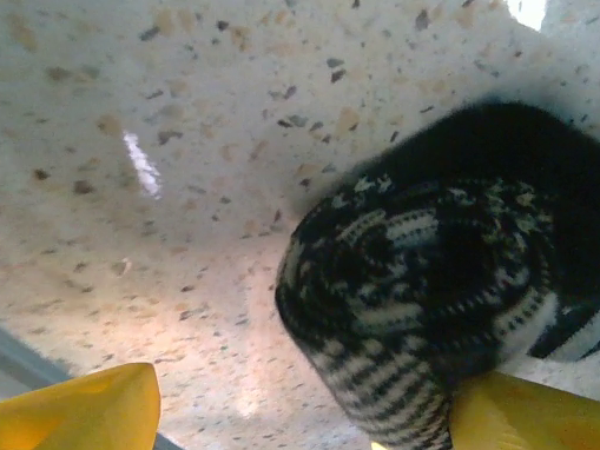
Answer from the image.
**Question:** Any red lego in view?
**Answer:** no

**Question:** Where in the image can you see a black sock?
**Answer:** (414, 305)

